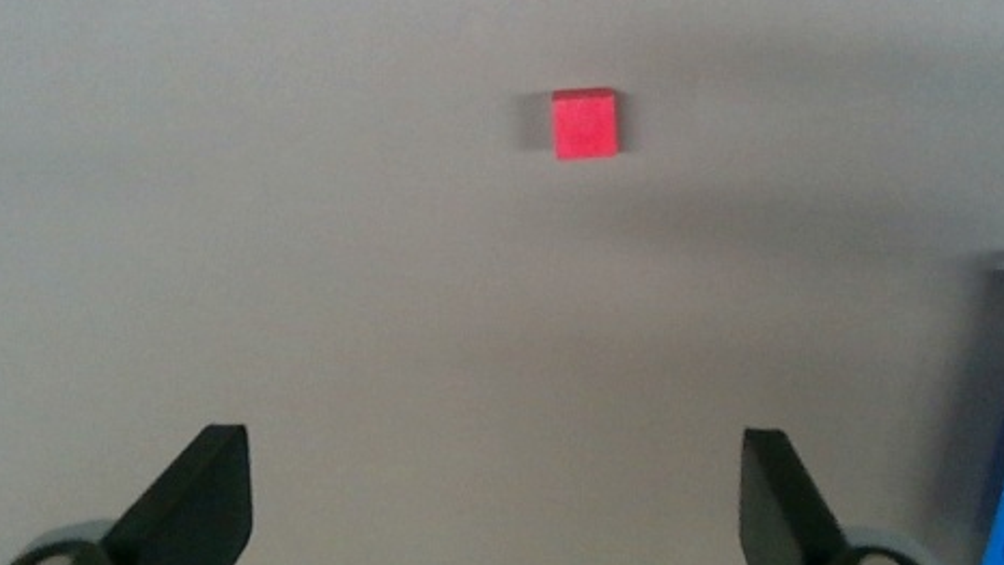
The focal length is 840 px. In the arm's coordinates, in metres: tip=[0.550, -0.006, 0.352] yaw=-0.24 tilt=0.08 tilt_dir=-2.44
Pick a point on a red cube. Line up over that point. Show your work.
Red cube: pixel (582, 113)
Going straight down, the gripper lands at: (560, 183)
Error right in the image ≈ 0.014 m
Error up in the image ≈ 0.044 m
Image right, in the arm's axes = (cos(yaw), sin(yaw)) = (cos(-0.24), sin(-0.24)) = (0.971, -0.238)
Image up, in the arm's axes = (-sin(yaw), cos(yaw)) = (0.238, 0.971)
Move = error right · image right + error up · image up = 0.014 · (0.971, -0.238) + 0.044 · (0.238, 0.971) = (0.024, 0.039) m
Goal = tip + move = (0.550, -0.006) + (0.024, 0.039) = (0.574, 0.033) m
Distance to move = √(0.024² + 0.039²) = 0.046 m
Lined up before the move (within 0.02 m)? 0.046 ≥ 0.02, so no
